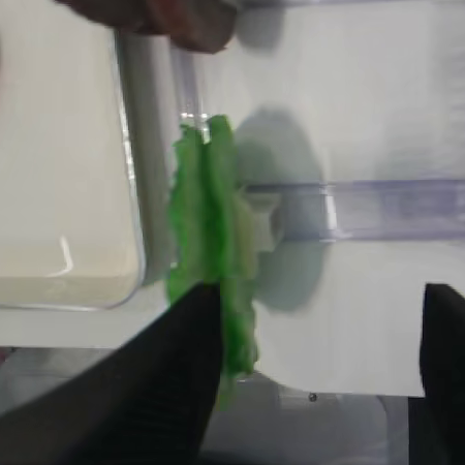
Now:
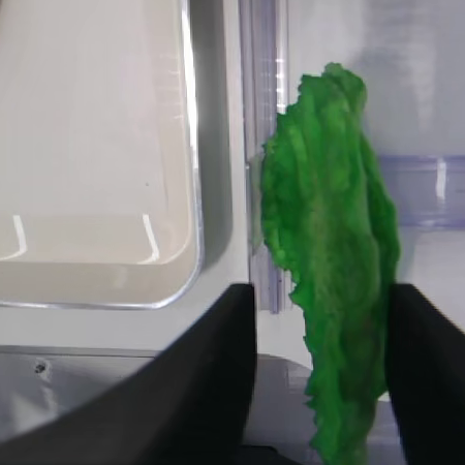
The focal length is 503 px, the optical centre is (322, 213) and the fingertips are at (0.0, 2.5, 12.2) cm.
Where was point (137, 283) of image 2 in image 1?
[75, 292]
